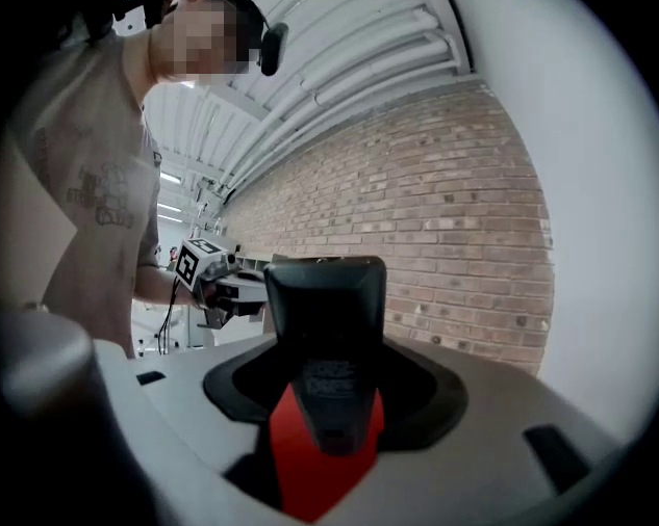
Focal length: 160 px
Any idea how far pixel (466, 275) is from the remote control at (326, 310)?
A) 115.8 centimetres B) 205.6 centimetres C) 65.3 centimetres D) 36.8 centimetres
C)
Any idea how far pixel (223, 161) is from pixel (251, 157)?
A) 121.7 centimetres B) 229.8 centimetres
A)
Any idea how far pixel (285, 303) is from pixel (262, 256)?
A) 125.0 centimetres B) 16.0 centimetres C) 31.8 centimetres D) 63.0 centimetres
A)
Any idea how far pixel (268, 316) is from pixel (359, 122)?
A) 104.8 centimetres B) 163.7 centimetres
B)
